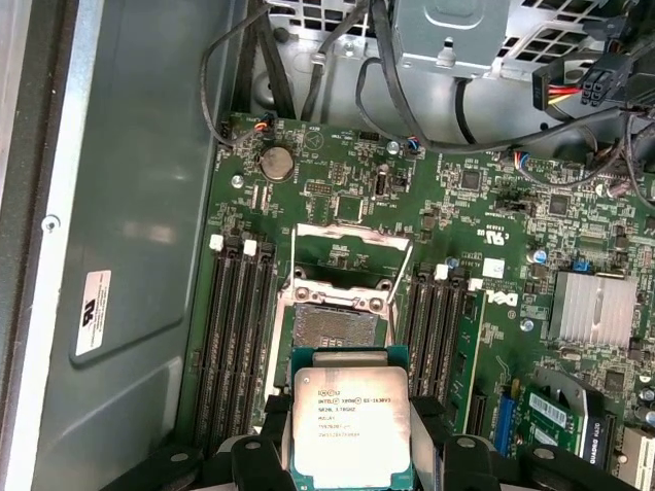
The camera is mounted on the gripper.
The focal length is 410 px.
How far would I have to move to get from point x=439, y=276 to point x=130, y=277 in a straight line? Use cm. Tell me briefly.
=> Point x=439, y=276 and point x=130, y=277 sit about 16.5 centimeters from each other.
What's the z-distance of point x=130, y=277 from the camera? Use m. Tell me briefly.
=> Relative to the camera, point x=130, y=277 sits at a depth of 0.175 meters.
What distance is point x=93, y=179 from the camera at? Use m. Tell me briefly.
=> Along the camera's viewing axis, point x=93, y=179 is 0.137 meters out.
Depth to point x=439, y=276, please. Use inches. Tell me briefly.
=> From the lens, point x=439, y=276 is about 9.5 inches away.
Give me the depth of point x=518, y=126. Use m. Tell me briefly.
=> In camera coordinates, point x=518, y=126 has a depth of 0.276 meters.
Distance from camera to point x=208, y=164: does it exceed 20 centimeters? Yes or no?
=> yes
